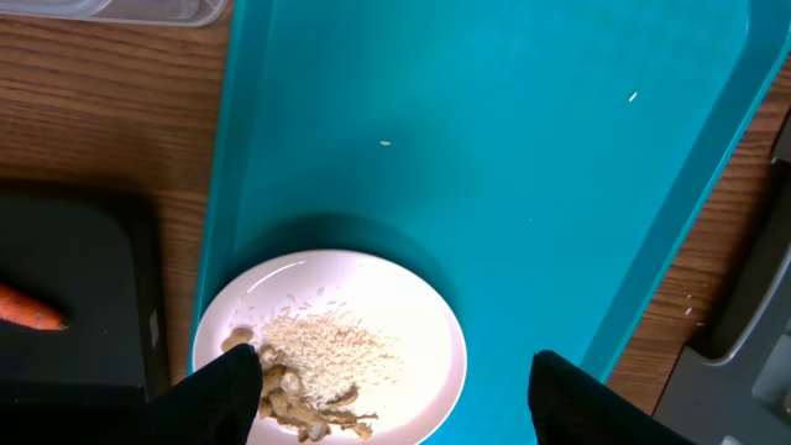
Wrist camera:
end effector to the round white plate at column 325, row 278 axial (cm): 15.0
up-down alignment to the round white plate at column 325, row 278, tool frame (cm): down 7.6
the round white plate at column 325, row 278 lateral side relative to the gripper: left
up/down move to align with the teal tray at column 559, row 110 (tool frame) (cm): up 2.7
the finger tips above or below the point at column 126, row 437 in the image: above
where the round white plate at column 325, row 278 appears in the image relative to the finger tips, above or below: above
